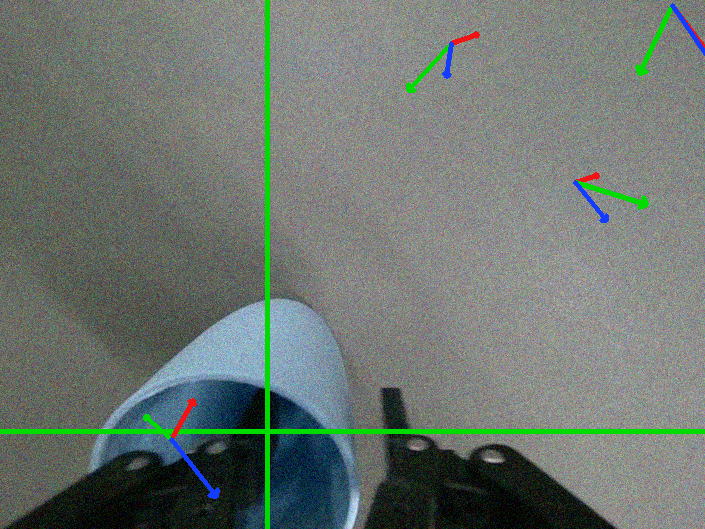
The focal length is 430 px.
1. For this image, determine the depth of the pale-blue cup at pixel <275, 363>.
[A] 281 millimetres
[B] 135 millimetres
[B] 135 millimetres
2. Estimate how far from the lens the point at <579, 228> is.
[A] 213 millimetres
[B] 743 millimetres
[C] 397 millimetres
[A] 213 millimetres
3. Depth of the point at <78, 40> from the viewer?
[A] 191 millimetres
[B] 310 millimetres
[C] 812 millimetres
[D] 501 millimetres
[A] 191 millimetres
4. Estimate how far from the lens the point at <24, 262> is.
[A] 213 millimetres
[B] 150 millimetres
[A] 213 millimetres
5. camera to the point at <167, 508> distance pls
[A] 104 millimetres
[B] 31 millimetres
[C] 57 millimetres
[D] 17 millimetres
[A] 104 millimetres
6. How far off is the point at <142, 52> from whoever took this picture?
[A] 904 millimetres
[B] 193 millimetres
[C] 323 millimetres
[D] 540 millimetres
[B] 193 millimetres
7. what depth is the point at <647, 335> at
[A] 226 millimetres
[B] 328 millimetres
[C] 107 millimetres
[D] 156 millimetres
[A] 226 millimetres
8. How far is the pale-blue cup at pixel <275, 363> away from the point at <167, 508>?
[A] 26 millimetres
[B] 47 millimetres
[B] 47 millimetres
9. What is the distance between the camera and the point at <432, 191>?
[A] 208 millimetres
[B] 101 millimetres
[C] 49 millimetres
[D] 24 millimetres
[A] 208 millimetres
